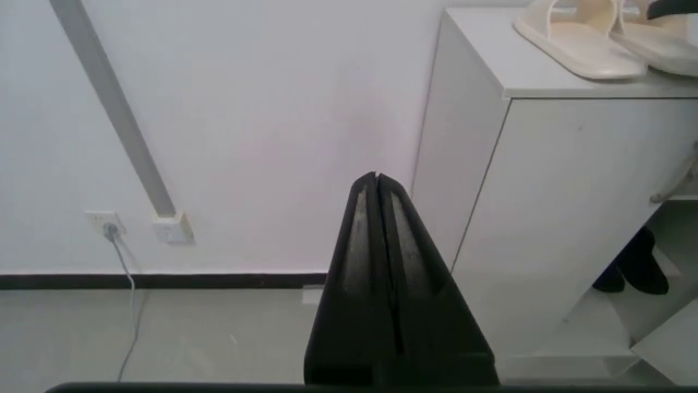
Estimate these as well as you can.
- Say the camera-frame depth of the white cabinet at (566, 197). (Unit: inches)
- 19.1 in.
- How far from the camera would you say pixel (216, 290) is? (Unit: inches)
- 45.3 in.
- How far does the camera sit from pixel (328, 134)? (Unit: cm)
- 77.5 cm.
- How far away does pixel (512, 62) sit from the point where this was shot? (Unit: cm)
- 42.5 cm.
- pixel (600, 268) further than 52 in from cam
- No.
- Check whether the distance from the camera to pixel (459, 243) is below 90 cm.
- Yes.
